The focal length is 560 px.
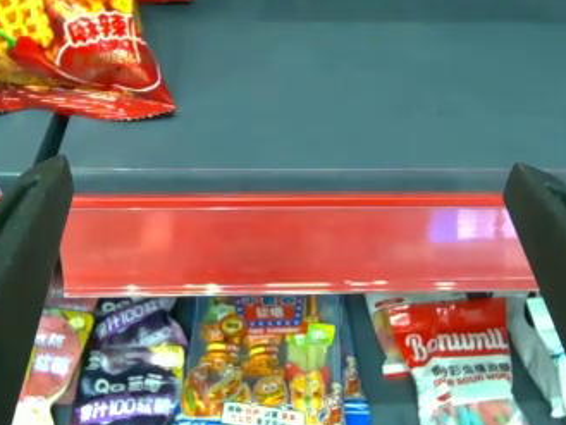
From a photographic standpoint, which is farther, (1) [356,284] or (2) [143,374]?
(2) [143,374]

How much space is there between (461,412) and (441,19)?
37.7 centimetres

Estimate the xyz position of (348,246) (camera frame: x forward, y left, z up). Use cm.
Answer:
(21.3, -2.4, -1.3)

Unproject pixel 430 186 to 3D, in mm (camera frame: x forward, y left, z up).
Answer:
(219, -56, 10)

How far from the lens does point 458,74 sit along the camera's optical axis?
26.7 centimetres

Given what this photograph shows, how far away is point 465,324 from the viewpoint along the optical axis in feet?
1.927

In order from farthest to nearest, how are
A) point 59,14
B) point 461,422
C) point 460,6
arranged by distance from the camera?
point 461,422 → point 460,6 → point 59,14

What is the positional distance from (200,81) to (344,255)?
10.4 cm

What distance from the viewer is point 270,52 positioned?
272 mm

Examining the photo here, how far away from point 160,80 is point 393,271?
12.1cm

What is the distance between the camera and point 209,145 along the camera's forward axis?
0.222m

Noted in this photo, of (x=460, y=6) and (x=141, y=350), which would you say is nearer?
(x=460, y=6)

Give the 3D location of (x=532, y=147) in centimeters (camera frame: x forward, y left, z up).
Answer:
(23.3, -10.1, 2.7)

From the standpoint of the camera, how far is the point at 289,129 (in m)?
0.233

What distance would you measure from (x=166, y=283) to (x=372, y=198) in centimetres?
8.4

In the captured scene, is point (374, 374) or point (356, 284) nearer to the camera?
point (356, 284)

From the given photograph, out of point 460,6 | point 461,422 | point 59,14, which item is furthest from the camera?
point 461,422

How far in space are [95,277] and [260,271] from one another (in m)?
0.063

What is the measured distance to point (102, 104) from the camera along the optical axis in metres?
0.223

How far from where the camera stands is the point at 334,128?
23.5 centimetres

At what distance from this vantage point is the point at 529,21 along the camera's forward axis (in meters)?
0.306

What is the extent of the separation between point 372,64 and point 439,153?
67 mm

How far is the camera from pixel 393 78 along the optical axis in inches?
10.32
